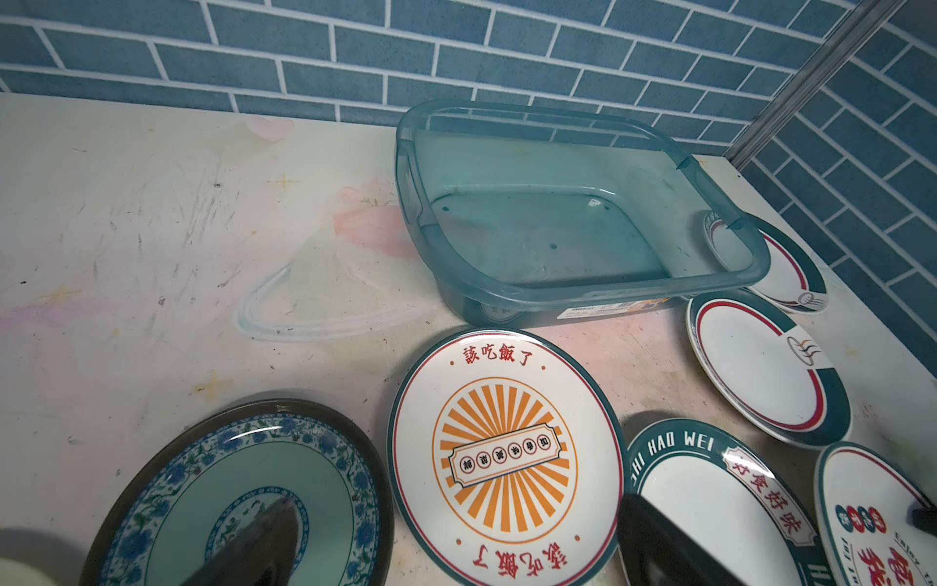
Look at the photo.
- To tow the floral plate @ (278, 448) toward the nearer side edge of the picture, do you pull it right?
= no
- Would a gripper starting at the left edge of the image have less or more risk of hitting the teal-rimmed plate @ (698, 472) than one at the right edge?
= less
